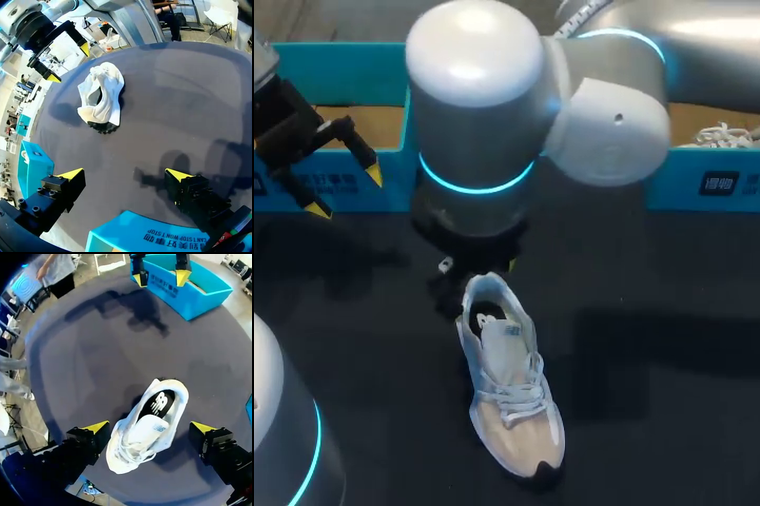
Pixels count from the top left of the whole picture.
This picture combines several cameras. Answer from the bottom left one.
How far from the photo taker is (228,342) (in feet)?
0.907

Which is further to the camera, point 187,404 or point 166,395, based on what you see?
point 187,404

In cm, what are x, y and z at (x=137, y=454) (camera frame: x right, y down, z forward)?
(1.6, 15.1, 18.7)

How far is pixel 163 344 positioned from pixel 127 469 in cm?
35.5

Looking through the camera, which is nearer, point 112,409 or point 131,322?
point 112,409

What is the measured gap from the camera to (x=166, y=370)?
29.3 centimetres

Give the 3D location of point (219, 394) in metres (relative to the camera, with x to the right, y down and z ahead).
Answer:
(0.293, 0.046, 0.258)

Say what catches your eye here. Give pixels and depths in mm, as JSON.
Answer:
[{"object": "dark insole", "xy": [158, 404], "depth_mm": 246}, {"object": "shoe", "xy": [145, 428], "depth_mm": 188}]

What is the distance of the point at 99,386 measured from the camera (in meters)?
0.310

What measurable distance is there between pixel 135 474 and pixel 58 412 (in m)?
0.321

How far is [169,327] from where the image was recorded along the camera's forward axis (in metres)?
0.312

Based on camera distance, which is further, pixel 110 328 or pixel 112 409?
pixel 110 328

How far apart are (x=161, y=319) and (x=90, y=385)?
0.309m

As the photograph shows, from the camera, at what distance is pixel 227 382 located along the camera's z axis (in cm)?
25.8

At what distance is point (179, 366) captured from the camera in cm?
28.9

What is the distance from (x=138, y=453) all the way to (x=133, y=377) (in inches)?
7.48

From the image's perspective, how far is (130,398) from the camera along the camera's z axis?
11.57 inches

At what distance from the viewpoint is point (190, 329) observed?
0.302 meters
